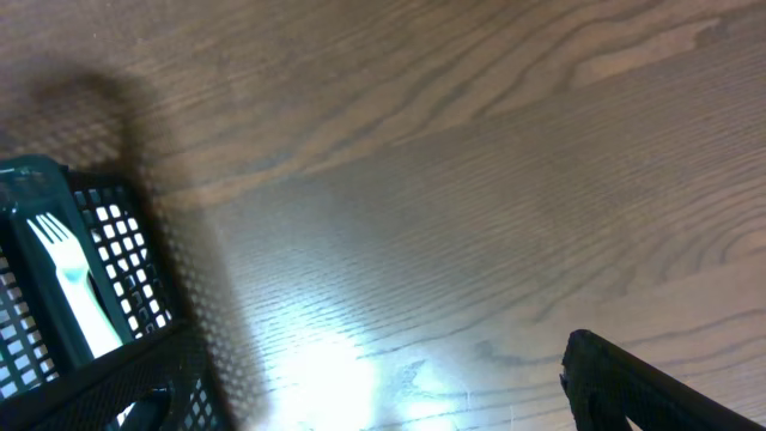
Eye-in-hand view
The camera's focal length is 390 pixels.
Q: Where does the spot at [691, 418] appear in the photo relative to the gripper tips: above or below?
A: below
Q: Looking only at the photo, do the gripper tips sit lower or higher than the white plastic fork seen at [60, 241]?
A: lower
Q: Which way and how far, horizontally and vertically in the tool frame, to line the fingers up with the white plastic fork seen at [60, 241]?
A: left: 24.4 cm, down: 7.0 cm
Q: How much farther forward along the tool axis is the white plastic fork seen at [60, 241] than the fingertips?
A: 18.4 cm
